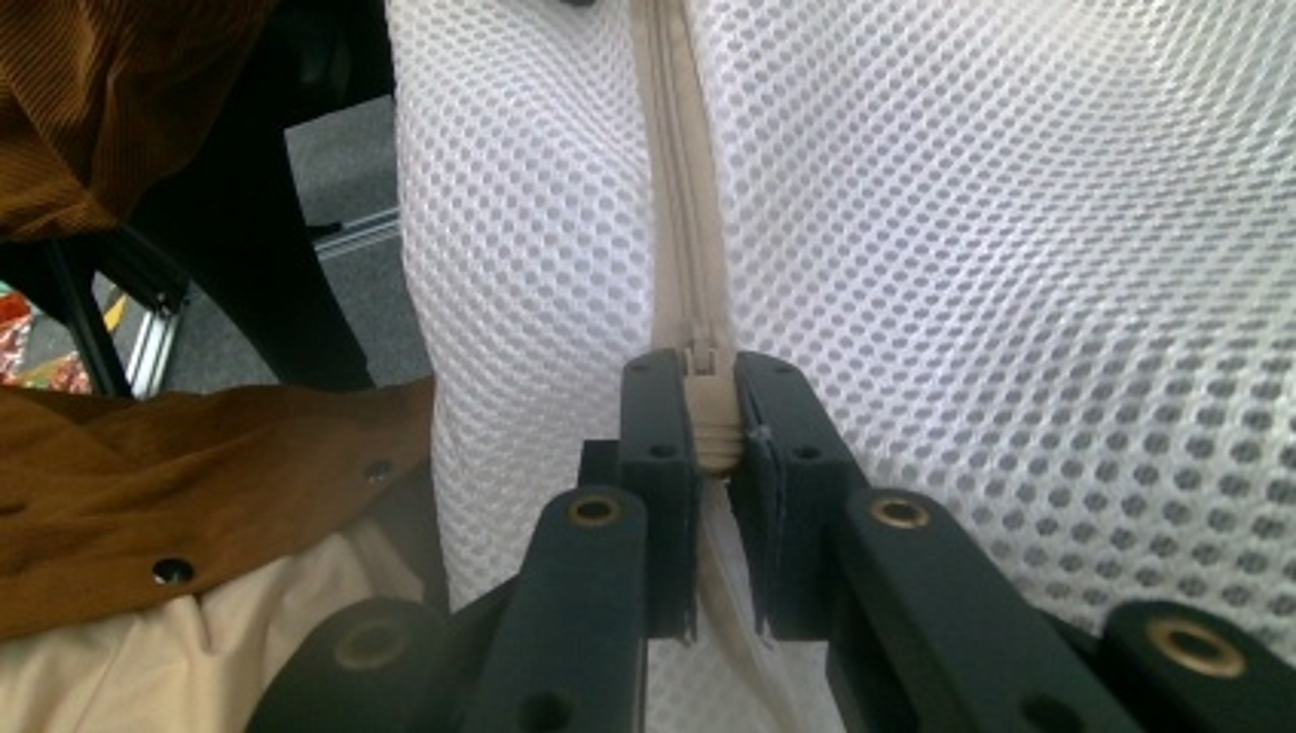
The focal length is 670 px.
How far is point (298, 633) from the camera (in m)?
0.278
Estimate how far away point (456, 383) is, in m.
0.135
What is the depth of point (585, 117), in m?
0.138
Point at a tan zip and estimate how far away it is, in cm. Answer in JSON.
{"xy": [689, 322], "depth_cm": 11.1}
